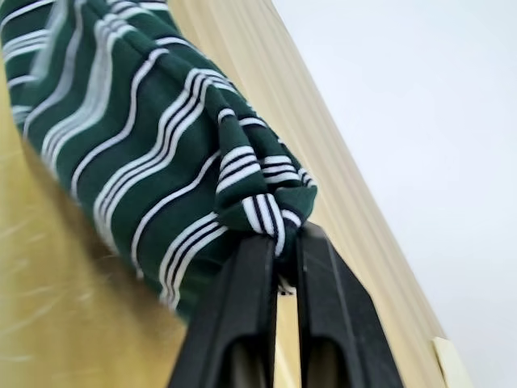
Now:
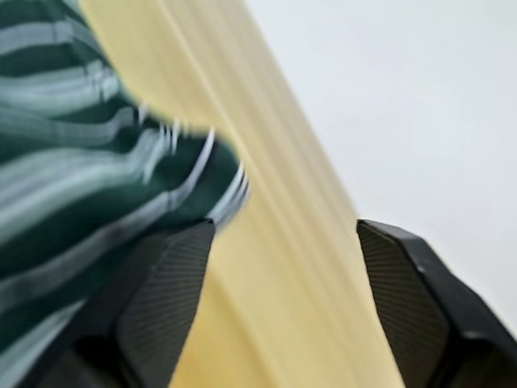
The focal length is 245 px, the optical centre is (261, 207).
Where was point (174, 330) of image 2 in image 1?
on the gripper
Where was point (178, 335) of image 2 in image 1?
on the gripper
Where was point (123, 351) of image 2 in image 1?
on the gripper
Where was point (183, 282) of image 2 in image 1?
on the gripper
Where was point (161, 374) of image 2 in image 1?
on the gripper
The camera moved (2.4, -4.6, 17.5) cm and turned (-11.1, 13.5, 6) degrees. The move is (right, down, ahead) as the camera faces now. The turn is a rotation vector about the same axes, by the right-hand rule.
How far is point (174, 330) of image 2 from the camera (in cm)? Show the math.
In image 1: it moves with the camera, so can't triangulate
Depth by eye ≈ 6.8 cm
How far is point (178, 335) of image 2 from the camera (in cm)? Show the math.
In image 1: it moves with the camera, so can't triangulate
Depth by eye ≈ 7.1 cm
